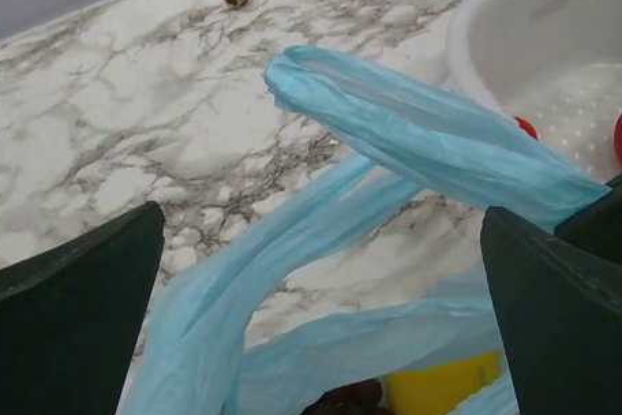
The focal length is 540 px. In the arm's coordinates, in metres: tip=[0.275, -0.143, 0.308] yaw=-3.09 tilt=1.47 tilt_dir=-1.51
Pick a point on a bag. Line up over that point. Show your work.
Bag: pixel (438, 141)
Where the gripper would land: (346, 391)
Error right in the image ≈ 0.035 m
Error up in the image ≈ 0.026 m
Image right, in the arm's axes = (cos(yaw), sin(yaw)) = (cos(-3.09), sin(-3.09)) = (-0.999, -0.052)
Image up, in the arm's axes = (-sin(yaw), cos(yaw)) = (0.052, -0.999)
Move = error right × image right + error up × image up = 0.035 × (-0.999, -0.052) + 0.026 × (0.052, -0.999) = (-0.034, -0.028) m
Goal = tip + move = (0.275, -0.143) + (-0.034, -0.028) = (0.241, -0.171) m
Distance to move = √((-0.034)² + (-0.028)²) = 0.044 m
Lined up before moving (within 0.02 m)? 0.044 ≥ 0.02, so no
